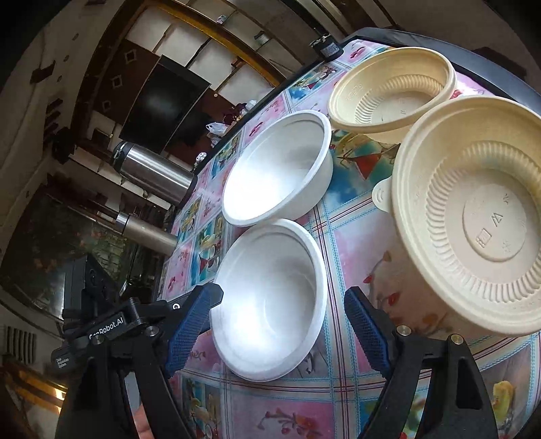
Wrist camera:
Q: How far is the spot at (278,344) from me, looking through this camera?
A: Around 15.9 centimetres.
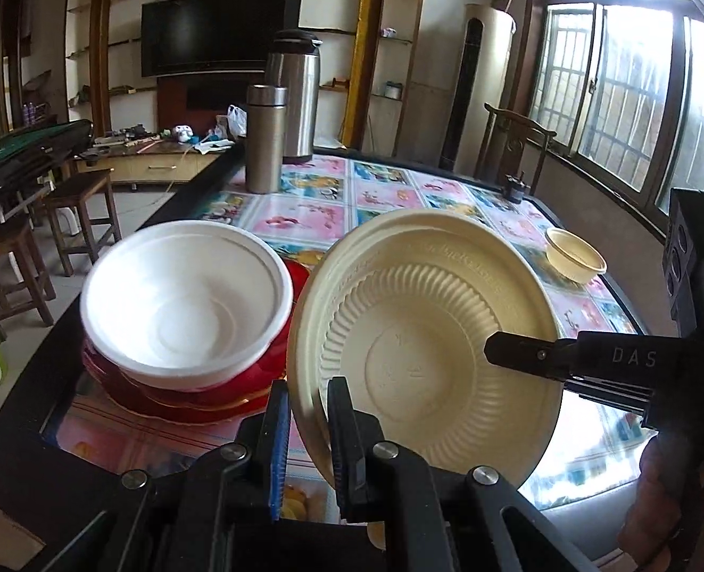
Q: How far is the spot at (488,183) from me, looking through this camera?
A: Around 86.7 centimetres.
